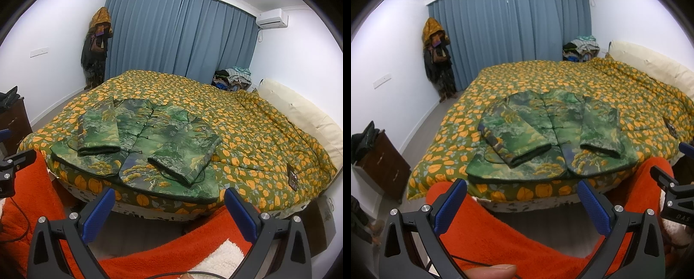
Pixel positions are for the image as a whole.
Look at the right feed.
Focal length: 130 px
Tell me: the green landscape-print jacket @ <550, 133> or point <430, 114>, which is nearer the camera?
the green landscape-print jacket @ <550, 133>

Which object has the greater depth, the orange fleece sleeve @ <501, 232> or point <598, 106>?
point <598, 106>

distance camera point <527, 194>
32.2 centimetres

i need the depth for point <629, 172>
33.6 centimetres

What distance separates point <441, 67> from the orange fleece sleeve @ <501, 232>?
262.1 centimetres

